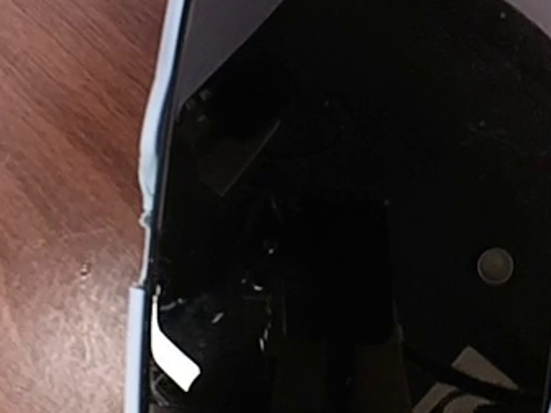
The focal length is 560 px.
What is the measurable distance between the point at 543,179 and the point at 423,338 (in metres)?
0.036

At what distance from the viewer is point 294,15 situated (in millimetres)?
98

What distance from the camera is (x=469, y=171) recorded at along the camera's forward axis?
94 millimetres

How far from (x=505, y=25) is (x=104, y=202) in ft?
0.277

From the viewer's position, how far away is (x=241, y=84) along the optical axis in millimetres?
98

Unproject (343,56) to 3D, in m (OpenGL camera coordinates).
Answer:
(0.012, 0.027, -0.097)

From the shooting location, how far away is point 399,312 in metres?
0.092

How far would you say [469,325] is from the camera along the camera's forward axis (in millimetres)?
92

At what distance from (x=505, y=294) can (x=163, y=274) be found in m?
0.060

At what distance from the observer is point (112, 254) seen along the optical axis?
0.104 metres

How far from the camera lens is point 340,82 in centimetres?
9.7

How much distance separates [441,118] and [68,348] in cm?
8.4

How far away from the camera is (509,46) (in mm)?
95

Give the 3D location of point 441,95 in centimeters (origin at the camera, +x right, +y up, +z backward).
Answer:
(3.0, 2.0, -9.6)

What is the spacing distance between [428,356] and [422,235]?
0.021 metres

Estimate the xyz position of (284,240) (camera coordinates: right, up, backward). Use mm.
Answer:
(2, -6, -95)

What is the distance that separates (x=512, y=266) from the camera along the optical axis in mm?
92
